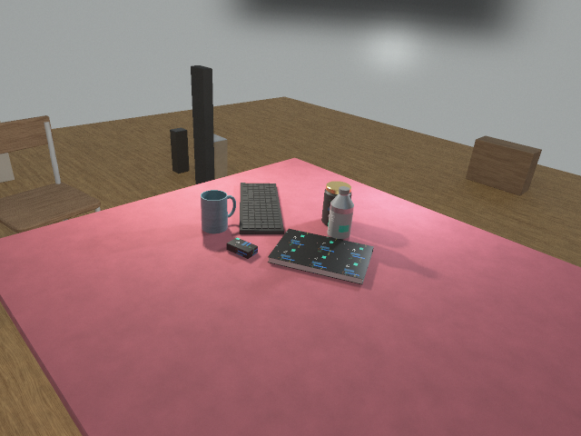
The estimated depth of the mug at pixel (215, 211) from the camera is 1.21 m.
The vector from the mug at pixel (215, 211) to the box at pixel (242, 248) has a length of 0.15 m.
The box at pixel (242, 248) and the keyboard at pixel (260, 209) differ in depth, and the closer of them is the box.
Of the pair the point at (252, 190) and the book at pixel (322, 255), the one farther out is the point at (252, 190).
The distance of the book at pixel (322, 255) from the keyboard at pixel (260, 209) is about 0.32 m.
